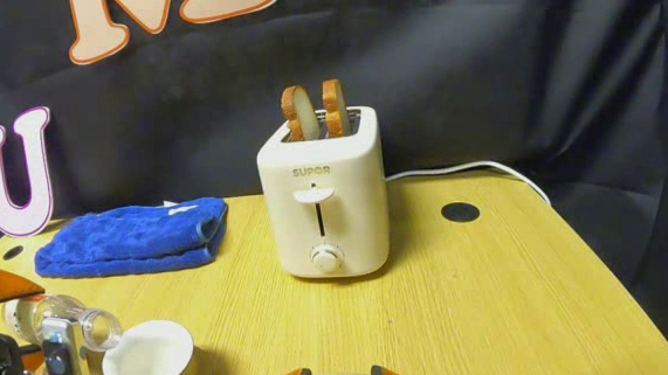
1. What's the z-distance of the spot at (445,8) from the camera? (Unit: inches) Round it.
~20 inches
2. How far from the camera would you say the spot at (279,36) is? (Unit: inches) Round it.
~22 inches
3. Along the viewing direction, how far away is the spot at (169,25)? (Unit: inches) Round it.
~21 inches
